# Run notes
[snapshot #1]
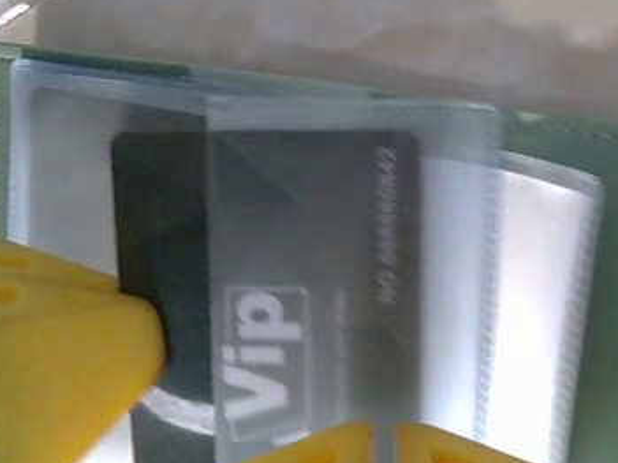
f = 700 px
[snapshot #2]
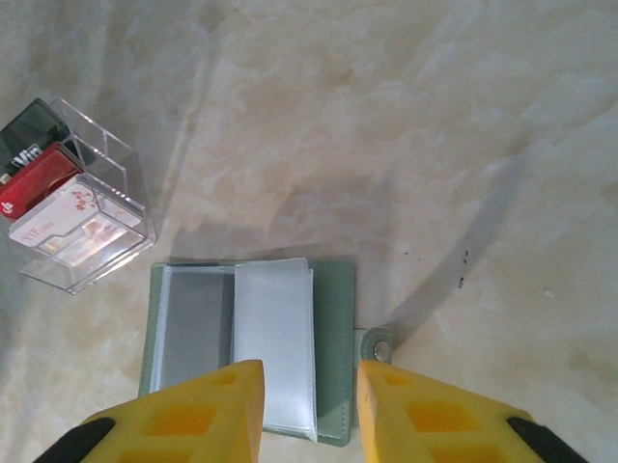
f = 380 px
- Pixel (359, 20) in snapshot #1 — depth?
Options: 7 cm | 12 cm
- 12 cm
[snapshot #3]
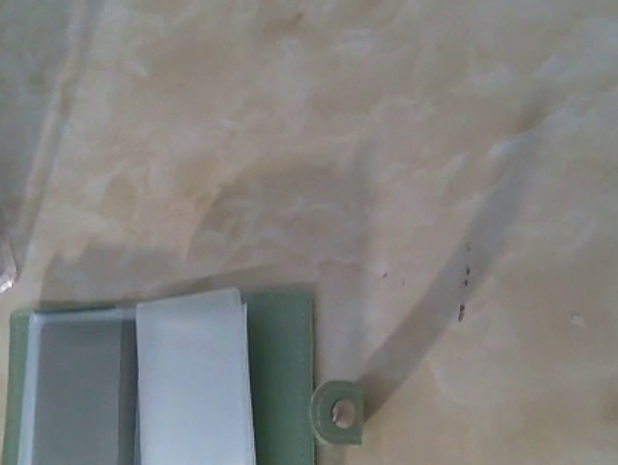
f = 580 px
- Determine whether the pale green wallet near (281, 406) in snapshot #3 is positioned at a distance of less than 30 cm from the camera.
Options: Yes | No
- Yes
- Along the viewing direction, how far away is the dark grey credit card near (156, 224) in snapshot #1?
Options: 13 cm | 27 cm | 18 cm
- 13 cm
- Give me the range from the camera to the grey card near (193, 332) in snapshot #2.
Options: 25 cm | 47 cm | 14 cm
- 25 cm
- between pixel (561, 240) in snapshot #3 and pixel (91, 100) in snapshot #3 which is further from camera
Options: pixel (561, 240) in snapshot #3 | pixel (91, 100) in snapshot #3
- pixel (91, 100) in snapshot #3
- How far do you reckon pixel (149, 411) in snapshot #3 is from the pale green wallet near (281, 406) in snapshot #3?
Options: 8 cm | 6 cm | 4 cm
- 6 cm
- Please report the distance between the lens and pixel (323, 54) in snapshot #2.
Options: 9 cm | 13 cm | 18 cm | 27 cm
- 27 cm
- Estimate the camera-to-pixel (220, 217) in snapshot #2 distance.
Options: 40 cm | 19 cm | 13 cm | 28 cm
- 28 cm
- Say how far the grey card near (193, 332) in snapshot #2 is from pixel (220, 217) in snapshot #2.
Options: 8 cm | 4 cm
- 8 cm
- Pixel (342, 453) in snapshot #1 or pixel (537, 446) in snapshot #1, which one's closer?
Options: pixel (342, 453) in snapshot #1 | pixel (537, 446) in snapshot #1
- pixel (342, 453) in snapshot #1
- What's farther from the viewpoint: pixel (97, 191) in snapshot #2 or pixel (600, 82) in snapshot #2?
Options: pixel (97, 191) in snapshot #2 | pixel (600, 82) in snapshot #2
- pixel (97, 191) in snapshot #2
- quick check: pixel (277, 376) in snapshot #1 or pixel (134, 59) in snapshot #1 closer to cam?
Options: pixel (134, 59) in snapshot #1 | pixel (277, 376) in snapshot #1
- pixel (277, 376) in snapshot #1
